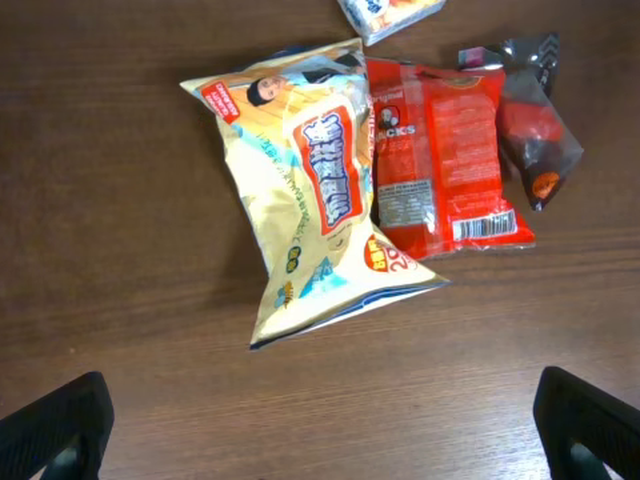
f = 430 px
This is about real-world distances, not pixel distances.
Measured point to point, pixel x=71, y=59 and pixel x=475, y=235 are 0.326 m apart.
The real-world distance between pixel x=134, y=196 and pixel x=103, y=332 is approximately 0.101 m.
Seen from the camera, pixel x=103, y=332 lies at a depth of 0.311 m.
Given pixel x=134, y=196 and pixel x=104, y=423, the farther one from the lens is pixel x=134, y=196.
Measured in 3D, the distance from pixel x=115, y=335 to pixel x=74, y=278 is 0.051 m.
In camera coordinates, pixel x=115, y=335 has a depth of 0.312 m.
